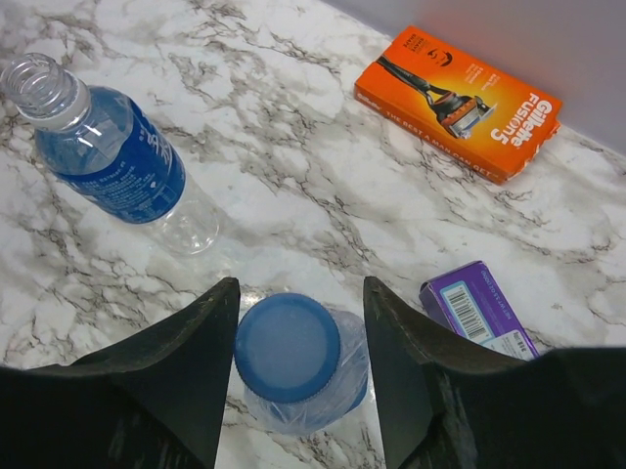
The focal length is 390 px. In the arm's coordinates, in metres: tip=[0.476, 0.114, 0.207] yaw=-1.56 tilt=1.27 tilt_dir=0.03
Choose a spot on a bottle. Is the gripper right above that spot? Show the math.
Bottle: pixel (96, 141)
Where the gripper would land: (319, 346)
Offset right in the image ~ -0.109 m
Offset up in the image ~ 0.084 m
Image right, in the arm's axes = (cos(yaw), sin(yaw)) = (cos(-1.56), sin(-1.56)) = (0.011, -1.000)
Image up, in the arm's axes = (-sin(yaw), cos(yaw)) = (1.000, 0.011)
Move = offset right * image right + offset up * image up = -0.109 * (0.011, -1.000) + 0.084 * (1.000, 0.011) = (0.083, 0.110) m
Target = tip + move = (0.476, 0.114) + (0.083, 0.110) = (0.559, 0.224) m
Length of the move = sqrt(0.083**2 + 0.110**2) = 0.138 m
Lined up (within 0.02 m)? 0.138 >= 0.02, so no
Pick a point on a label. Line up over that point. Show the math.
Label: pixel (140, 186)
Where the gripper would land: (319, 346)
Offset right in the image ~ -0.102 m
Offset up in the image ~ 0.078 m
Image right, in the arm's axes = (cos(yaw), sin(yaw)) = (cos(-1.56), sin(-1.56)) = (0.011, -1.000)
Image up, in the arm's axes = (-sin(yaw), cos(yaw)) = (1.000, 0.011)
Move = offset right * image right + offset up * image up = -0.102 * (0.011, -1.000) + 0.078 * (1.000, 0.011) = (0.077, 0.103) m
Target = tip + move = (0.476, 0.114) + (0.077, 0.103) = (0.553, 0.217) m
Length of the move = sqrt(0.077**2 + 0.103**2) = 0.129 m
Already lined up (within 0.02 m)? 0.129 >= 0.02, so no
